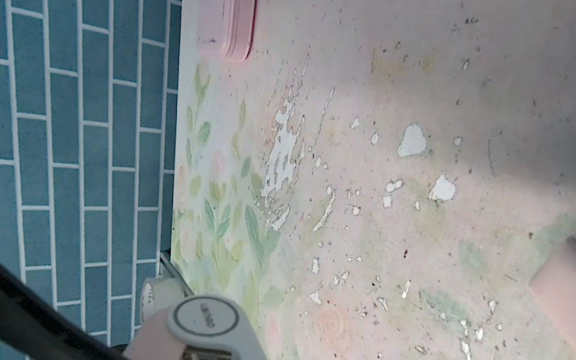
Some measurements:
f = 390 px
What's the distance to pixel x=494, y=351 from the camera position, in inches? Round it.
7 inches
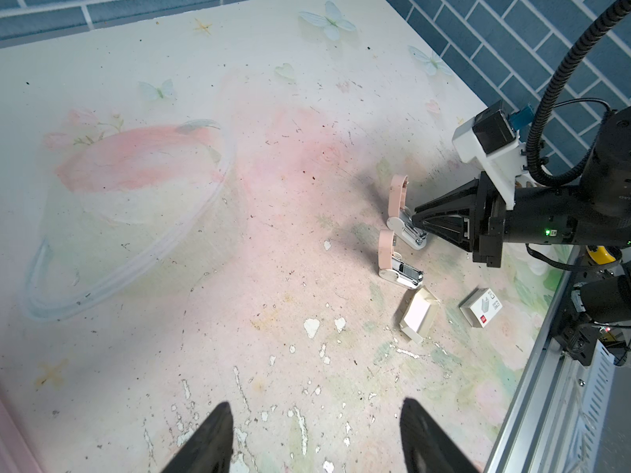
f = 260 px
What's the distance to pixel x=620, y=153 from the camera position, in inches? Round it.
8 inches
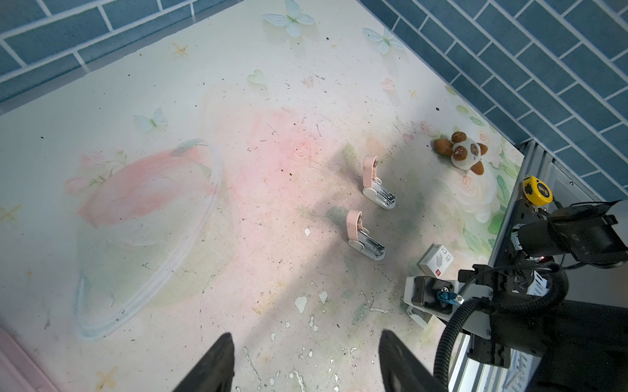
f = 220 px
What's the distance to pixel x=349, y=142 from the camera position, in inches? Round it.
17 inches
